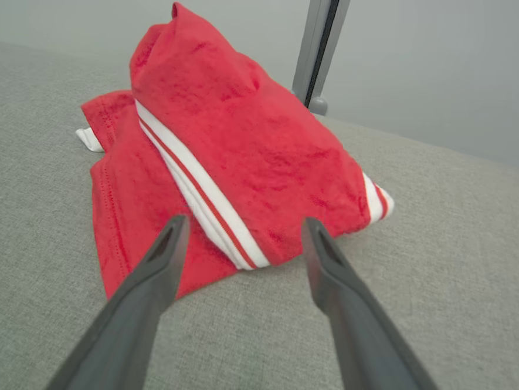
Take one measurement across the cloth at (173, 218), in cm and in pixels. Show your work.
Actual size: about 17.5 cm
Opposite edges: (105, 288), (294, 96)
Size in pixels = sqrt((294 - 105)^2 + (288 - 96)^2) = 269 px
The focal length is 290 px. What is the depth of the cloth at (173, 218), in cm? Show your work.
Distance from the camera = focal length * actual size / size in pixels = 290 * 17.5 / 269 = 18.9 cm
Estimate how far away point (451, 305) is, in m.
0.196
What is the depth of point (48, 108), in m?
0.301
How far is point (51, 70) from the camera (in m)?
0.373
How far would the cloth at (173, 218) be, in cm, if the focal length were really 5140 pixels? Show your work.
Distance from the camera = focal length * actual size / size in pixels = 5140 * 17.5 / 269 = 334.4 cm
